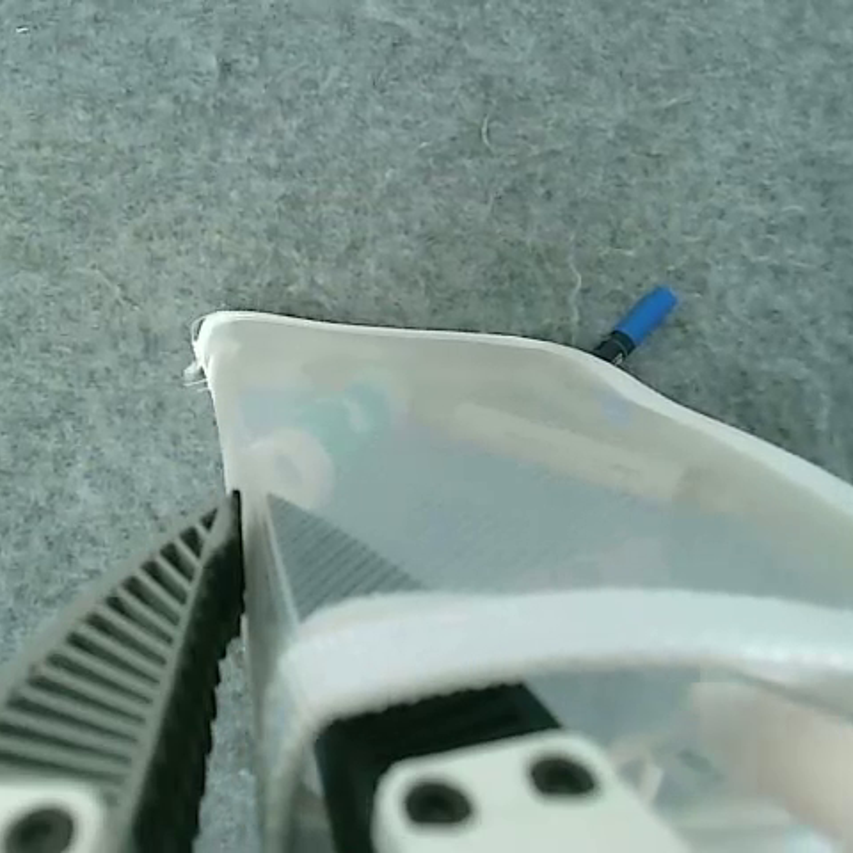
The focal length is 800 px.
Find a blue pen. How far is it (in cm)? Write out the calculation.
Pixel: (653, 310)
Endpoints: (603, 358), (671, 290)
Size in pixels = √((671 − 603)² + (358 − 290)²) = 96 px
True size ≈ 3.3 cm
Depth = focal length × true size / size in pixels = 800 × 3.3 / 96 = 27.5 cm
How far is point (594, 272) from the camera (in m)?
0.281
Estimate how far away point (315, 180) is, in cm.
28.4
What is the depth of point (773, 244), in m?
0.285
